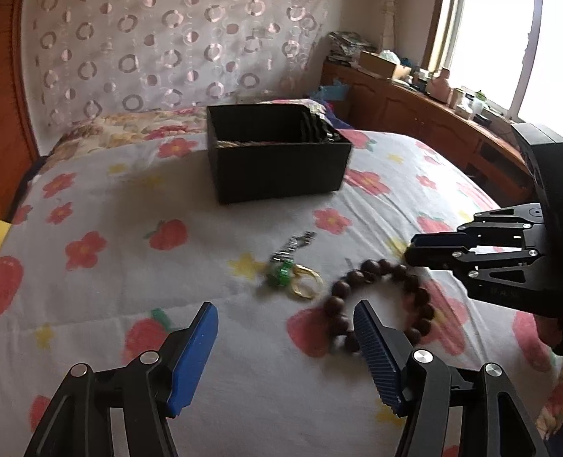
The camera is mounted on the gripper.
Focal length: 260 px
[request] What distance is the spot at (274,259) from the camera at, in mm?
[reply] The camera is 190 millimeters from the spot at (274,259).
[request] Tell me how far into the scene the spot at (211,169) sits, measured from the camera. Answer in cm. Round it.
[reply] Roughly 27 centimeters from the viewpoint.
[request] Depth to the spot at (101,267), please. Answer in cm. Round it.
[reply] It's about 16 centimeters away.
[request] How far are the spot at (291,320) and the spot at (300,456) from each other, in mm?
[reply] Just about 85 millimeters.
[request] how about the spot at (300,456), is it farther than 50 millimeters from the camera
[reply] yes
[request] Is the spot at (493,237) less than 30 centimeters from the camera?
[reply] yes
